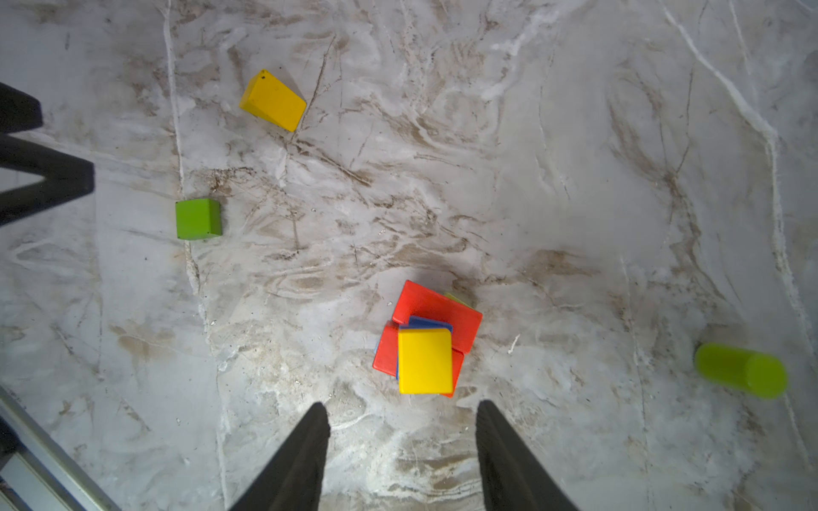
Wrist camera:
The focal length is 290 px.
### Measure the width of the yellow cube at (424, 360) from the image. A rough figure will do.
My estimate is 3 centimetres.

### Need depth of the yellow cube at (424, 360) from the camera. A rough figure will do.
16 centimetres or so.

